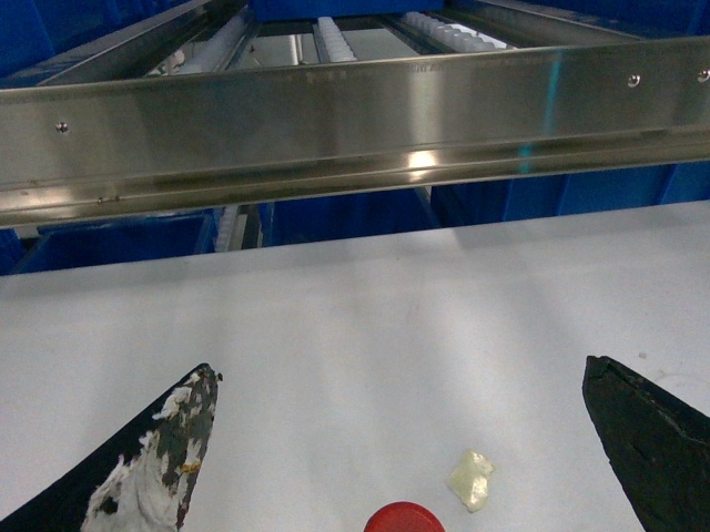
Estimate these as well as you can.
- Compute the distance between the fingertips and the red button at column 397, row 515.
- 12.6 cm
